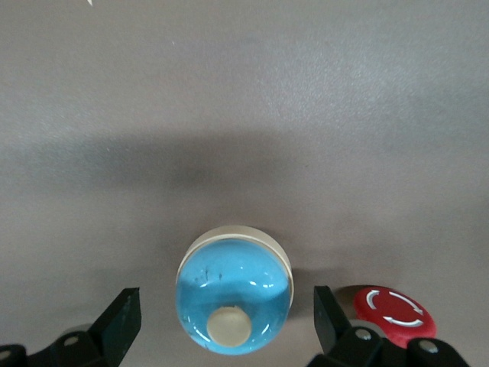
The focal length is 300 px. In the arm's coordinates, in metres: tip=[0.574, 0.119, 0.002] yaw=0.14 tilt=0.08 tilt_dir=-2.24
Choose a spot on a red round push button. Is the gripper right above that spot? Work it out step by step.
Red round push button: at (393, 310)
Going straight down, the gripper lands at: (226, 292)
Error right in the picture ≈ 0.087 m
Error up in the picture ≈ -0.002 m
Picture right, in the arm's axes = (cos(yaw), sin(yaw)) = (cos(0.14), sin(0.14)) = (0.990, 0.140)
Picture up, in the arm's axes = (-sin(yaw), cos(yaw)) = (-0.140, 0.990)
Move = error right × picture right + error up × picture up = 0.087 × (0.990, 0.140) + (-0.002) × (-0.140, 0.990) = (0.086, 0.010) m
Goal = tip + move = (0.574, 0.119) + (0.086, 0.010) = (0.660, 0.129) m
Distance to move = √(0.086² + 0.010²) = 0.087 m
Lined up (within 0.02 m)? 0.087 ≥ 0.02, so no
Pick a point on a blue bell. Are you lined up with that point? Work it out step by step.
Blue bell: at (234, 299)
Going straight down, the gripper lands at: (226, 292)
Error right in the picture ≈ 0.007 m
Error up in the picture ≈ 0.013 m, after correcting for the viewing angle (in raw pixels, the point is below the landing spot)
Picture right, in the arm's axes = (cos(yaw), sin(yaw)) = (cos(0.14), sin(0.14)) = (0.990, 0.140)
Picture up, in the arm's axes = (-sin(yaw), cos(yaw)) = (-0.140, 0.990)
Move = error right × picture right + error up × picture up = 0.007 × (0.990, 0.140) + 0.013 × (-0.140, 0.990) = (0.005, 0.014) m
Goal = tip + move = (0.574, 0.119) + (0.005, 0.014) = (0.579, 0.133) m
Distance to move = √(0.005² + 0.014²) = 0.015 m
Lined up (within 0.02 m)? 0.015 < 0.02, so yes
